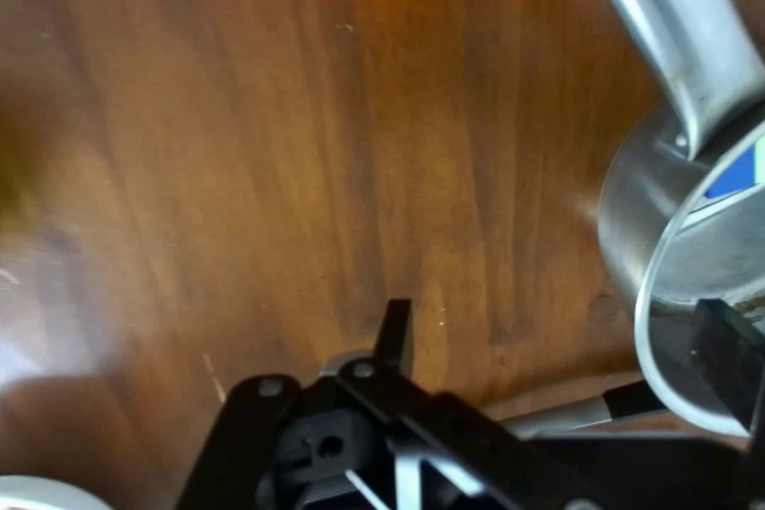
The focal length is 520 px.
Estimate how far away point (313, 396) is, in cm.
11.4
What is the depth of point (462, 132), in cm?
22.4
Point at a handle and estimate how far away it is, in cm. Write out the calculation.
Position in the image: (688, 32)
Opposite edges: (657, 77), (748, 37)
Apparent size = √((748 - 657)² + (77 - 37)²) = 99 px
Real size ≈ 2.5 cm
Depth = focal length × real size / apparent size = 520 × 2.5 / 99 = 13.1 cm
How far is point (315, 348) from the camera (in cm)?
27.2
